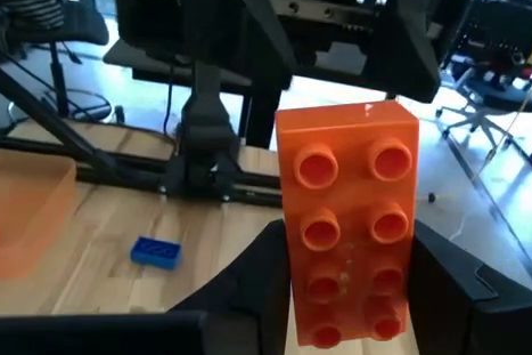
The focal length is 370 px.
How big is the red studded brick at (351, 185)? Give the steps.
True span ≈ 6.5 cm
Edges: (345, 104), (364, 337)
Span in the image = sqrt((364 - 345)^2 + (337 - 104)^2) = 234 px
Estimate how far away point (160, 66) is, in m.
0.917
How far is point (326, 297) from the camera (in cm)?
9.7
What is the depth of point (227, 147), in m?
0.618
